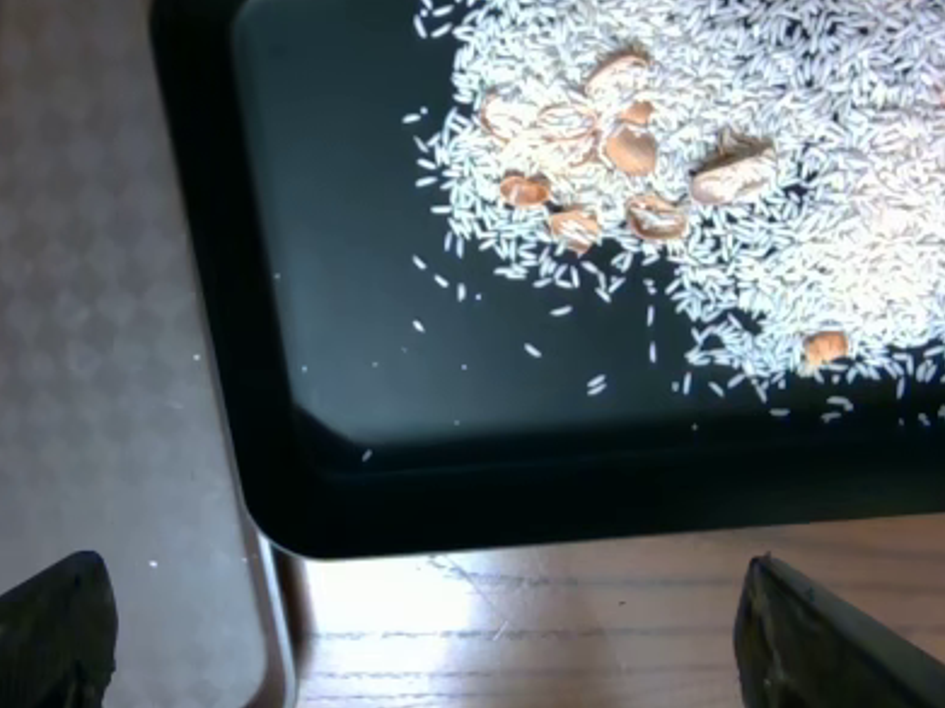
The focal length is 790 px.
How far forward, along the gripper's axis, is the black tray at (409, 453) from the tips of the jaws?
16.5 cm ahead.

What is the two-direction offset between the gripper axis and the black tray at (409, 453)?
Move the gripper 0.3 cm to the left and 8.2 cm down.

